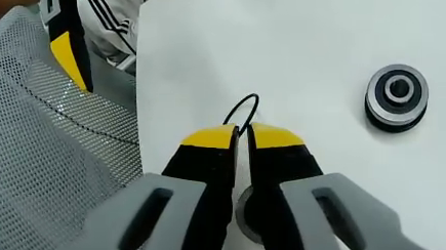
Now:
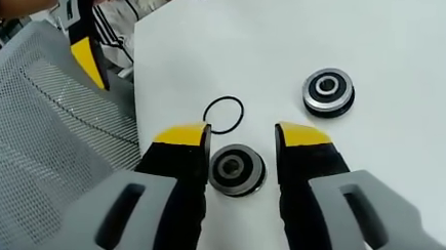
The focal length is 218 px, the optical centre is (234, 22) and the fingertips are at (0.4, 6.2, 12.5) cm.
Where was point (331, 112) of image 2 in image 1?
[400, 126]
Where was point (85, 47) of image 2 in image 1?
[65, 44]
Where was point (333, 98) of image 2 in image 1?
[406, 108]
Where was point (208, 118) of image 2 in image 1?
[233, 118]
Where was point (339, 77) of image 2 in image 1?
[413, 78]
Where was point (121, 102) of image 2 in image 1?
[119, 99]
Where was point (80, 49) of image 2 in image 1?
[60, 46]
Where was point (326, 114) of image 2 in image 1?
[392, 127]
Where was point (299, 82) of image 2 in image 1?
[356, 82]
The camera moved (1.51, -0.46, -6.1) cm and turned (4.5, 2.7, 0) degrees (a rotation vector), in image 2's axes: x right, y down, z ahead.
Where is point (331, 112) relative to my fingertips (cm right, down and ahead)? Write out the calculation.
Match in image 1: (400, 126)
Lens distortion: too large to triangulate
Depth by eye ≈ 14.3 cm
Right of the camera ≈ 7.3 cm
Down from the camera ≈ 6.8 cm
Offset = (right, down, depth) - fingertips = (7.3, 6.8, 14.3) - (0.4, 6.2, 12.5) = (6.9, 0.6, 1.8) cm
Between the fingers? no
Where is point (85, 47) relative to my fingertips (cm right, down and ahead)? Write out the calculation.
Match in image 1: (65, 44)
Lens distortion: too large to triangulate
Depth by eye ≈ 14.4 cm
Right of the camera ≈ -12.0 cm
Down from the camera ≈ 2.0 cm
Offset = (right, down, depth) - fingertips = (-12.0, 2.0, 14.4) - (0.4, 6.2, 12.5) = (-12.4, -4.2, 1.9) cm
Between the fingers? no
